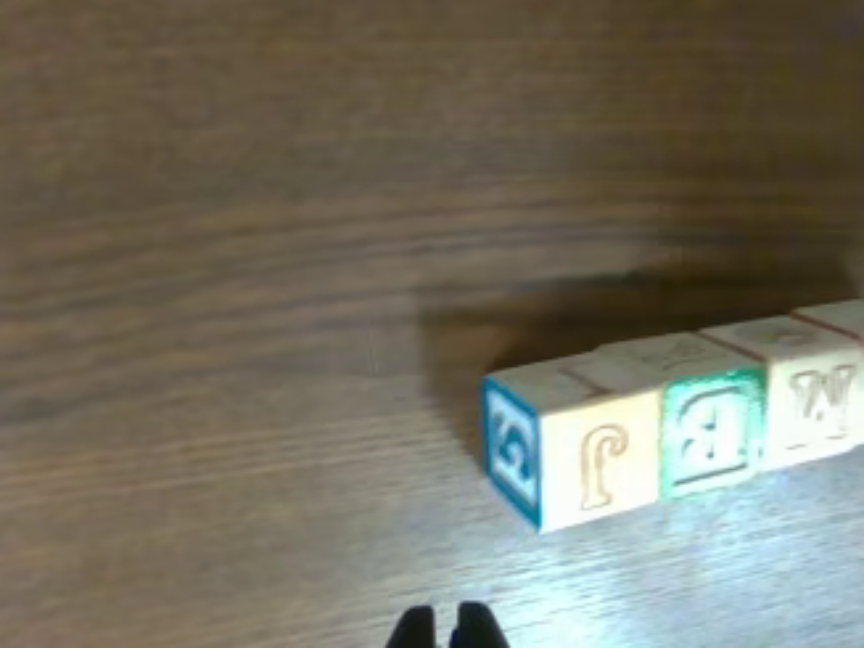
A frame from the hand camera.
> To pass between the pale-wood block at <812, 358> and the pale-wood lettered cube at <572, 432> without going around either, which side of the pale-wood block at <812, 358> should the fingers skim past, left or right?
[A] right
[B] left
[B]
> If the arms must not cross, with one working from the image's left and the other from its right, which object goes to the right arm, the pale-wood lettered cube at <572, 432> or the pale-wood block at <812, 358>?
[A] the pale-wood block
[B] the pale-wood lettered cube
[A]
